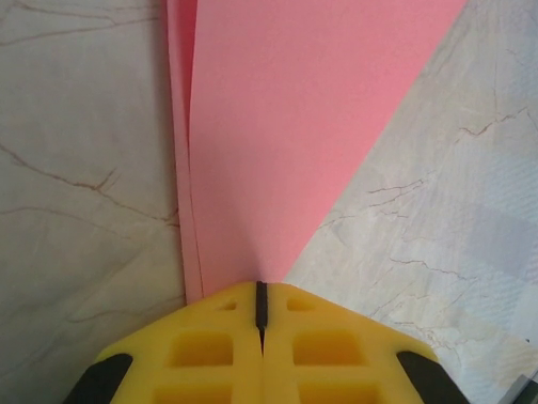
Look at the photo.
(1) Are the gripper fingertips closer than 80 millimeters to the thin salmon-pink paper sheet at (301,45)?
Solution: yes
